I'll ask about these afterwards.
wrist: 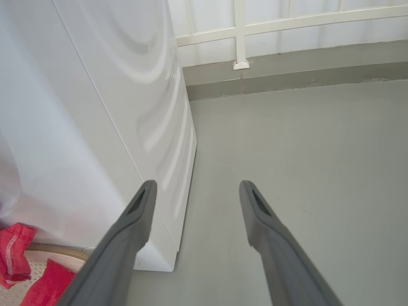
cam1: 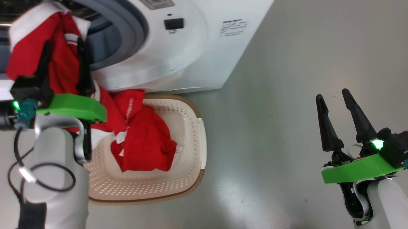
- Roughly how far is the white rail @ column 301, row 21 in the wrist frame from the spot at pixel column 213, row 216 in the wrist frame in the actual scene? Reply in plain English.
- Straight-line distance, the white rail @ column 301, row 21 in the wrist frame to the spot at pixel column 213, row 216 in the wrist frame: 88.9 cm.
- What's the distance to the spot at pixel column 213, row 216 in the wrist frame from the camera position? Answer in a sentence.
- The range from the camera to the spot at pixel column 213, row 216 in the wrist frame is 52.5 cm.
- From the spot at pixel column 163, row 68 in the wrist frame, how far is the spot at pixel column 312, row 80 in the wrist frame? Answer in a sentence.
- Measured in 3D, the distance from the spot at pixel column 163, row 68 in the wrist frame to the spot at pixel column 312, row 80 in the wrist frame is 74.2 cm.
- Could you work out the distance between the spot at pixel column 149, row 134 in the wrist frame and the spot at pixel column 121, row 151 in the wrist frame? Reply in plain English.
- Straight-line distance, the spot at pixel column 149, row 134 in the wrist frame to the spot at pixel column 121, row 151 in the wrist frame: 9.1 cm.
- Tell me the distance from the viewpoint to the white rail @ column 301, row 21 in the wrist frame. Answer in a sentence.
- Along the camera's viewing axis, the white rail @ column 301, row 21 in the wrist frame is 88.4 cm out.
